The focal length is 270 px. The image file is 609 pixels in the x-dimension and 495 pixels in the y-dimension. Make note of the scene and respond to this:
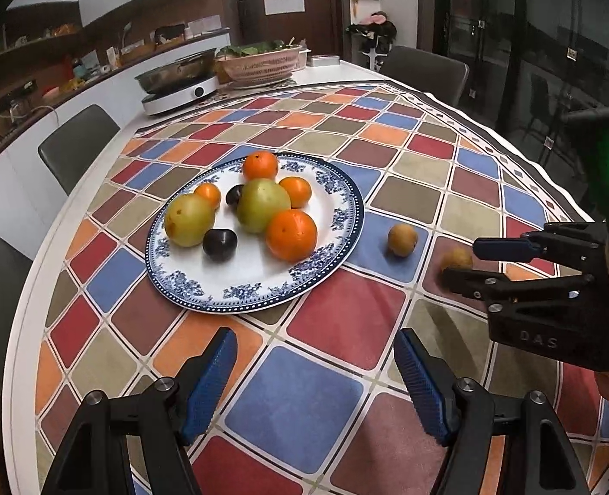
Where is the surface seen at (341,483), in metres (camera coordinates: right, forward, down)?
(0.020, 0.107, 0.135)

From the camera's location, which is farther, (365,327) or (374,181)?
(374,181)

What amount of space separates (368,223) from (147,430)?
23.1cm

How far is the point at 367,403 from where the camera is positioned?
140mm

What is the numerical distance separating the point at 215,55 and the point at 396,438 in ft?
3.104

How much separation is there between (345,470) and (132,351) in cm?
18.2

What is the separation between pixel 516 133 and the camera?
39.03 inches

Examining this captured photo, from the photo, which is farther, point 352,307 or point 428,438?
point 352,307

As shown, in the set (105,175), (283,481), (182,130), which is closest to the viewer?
(283,481)

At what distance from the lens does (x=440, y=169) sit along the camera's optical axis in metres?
0.304

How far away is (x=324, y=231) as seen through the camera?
23.2 centimetres

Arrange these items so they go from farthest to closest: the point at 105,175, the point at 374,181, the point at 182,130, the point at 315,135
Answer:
the point at 182,130 → the point at 105,175 → the point at 315,135 → the point at 374,181

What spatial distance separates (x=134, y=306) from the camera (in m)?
0.204

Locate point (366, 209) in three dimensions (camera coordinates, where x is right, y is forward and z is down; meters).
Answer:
(0.061, 0.259, -0.038)

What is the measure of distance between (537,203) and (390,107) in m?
0.343

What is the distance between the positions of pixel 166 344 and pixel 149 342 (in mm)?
18

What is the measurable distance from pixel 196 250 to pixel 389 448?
8.77 inches

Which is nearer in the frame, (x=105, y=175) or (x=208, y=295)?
(x=208, y=295)

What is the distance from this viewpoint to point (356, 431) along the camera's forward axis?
0.424 feet

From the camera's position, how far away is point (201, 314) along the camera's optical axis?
7.68 inches

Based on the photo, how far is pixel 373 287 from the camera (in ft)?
0.646

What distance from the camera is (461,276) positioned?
15.3 centimetres

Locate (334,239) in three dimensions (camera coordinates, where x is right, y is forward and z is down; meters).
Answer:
(0.025, 0.219, -0.006)
